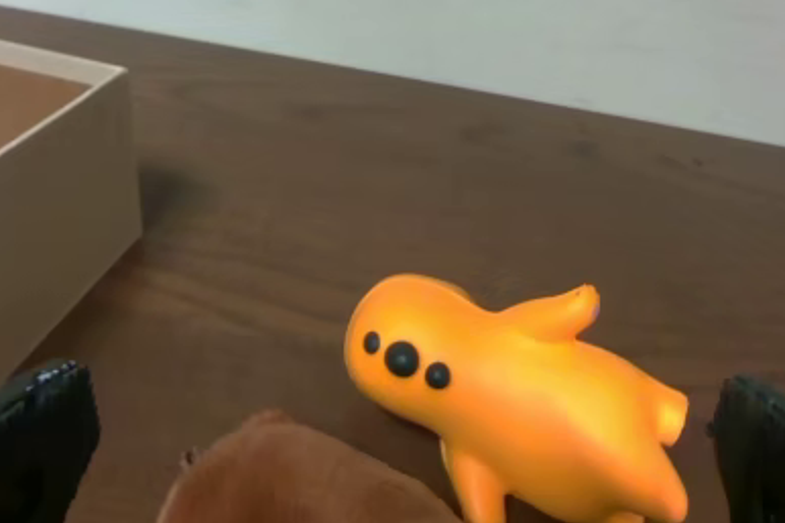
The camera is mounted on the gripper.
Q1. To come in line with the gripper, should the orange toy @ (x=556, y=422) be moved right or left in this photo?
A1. left

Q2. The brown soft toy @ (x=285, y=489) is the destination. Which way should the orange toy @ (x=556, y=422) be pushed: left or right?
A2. left

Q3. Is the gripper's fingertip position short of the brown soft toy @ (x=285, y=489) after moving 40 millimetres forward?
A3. yes

